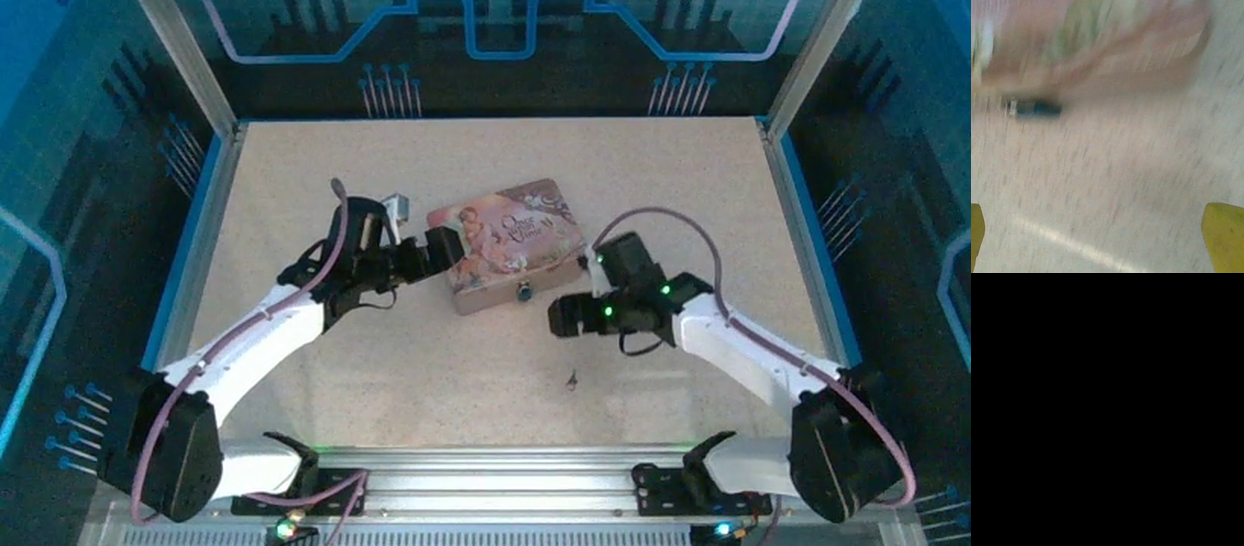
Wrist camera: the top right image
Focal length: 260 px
The along-axis distance from the fingertips to the padlock at (1035, 108) works out to 4.2 inches.
The left/right displacement of the padlock at (1035, 108) relative to the tool tip is 1.6 inches to the left.
